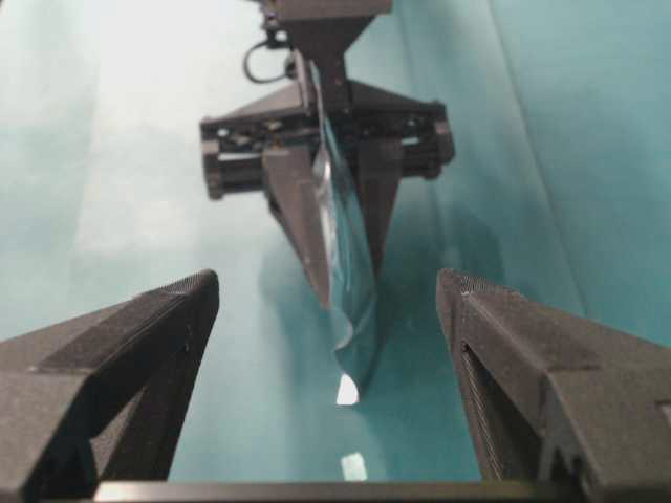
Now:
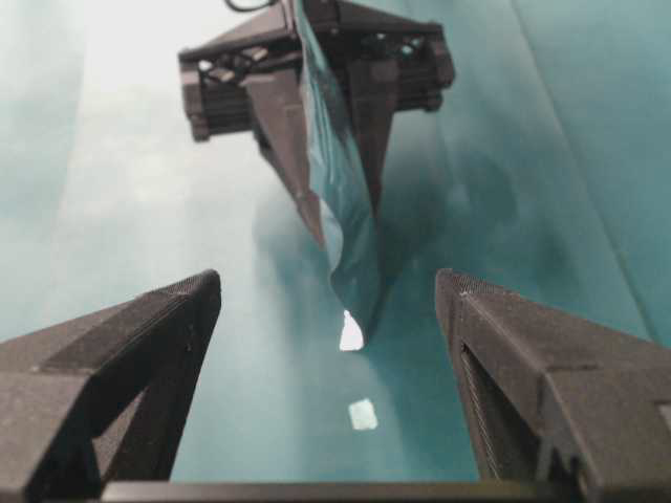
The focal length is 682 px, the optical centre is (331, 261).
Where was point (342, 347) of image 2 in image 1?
[338, 402]
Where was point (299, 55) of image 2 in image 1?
[313, 131]
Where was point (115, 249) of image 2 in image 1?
[126, 290]
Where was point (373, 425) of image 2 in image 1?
[364, 478]
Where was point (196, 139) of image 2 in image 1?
[211, 197]
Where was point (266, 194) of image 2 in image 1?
[274, 245]
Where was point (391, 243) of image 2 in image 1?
[387, 301]
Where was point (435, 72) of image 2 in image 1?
[437, 149]
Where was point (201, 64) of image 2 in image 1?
[220, 131]
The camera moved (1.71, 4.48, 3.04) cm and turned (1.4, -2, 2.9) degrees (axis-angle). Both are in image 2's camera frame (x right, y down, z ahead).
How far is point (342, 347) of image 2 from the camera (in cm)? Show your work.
Same point in image 1: (338, 402)
Lens distortion: small
With the camera's turn undone = (338, 402) rotated by (-1.4, 2, -2.9) degrees = (370, 418)
Shift in y = 418 - 347 = 71 px
Pixels from centre = 418 - 261 = 157 px
Depth = (focal length * move down - pixels from centre * move ahead) / shift = (682 * 4.48 - 157 * 3.04) / 71 = (3055.36 - 477.28) / 71 = 2578.08 / 71 = 36.3 cm
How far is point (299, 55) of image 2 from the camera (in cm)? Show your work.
Same point in image 1: (313, 131)
Lens distortion: small
With the camera's turn undone = (313, 131) rotated by (-1.4, 2, -2.9) degrees = (331, 149)
Shift in y = 149 - 55 = 94 px
Pixels from centre = 149 - 261 = -112 px
Depth = (focal length * move down - pixels from centre * move ahead) / shift = (682 * 4.48 - (-112) * 3.04) / 94 = (3055.36 - (-340.48)) / 94 = 3395.84 / 94 = 36.1 cm
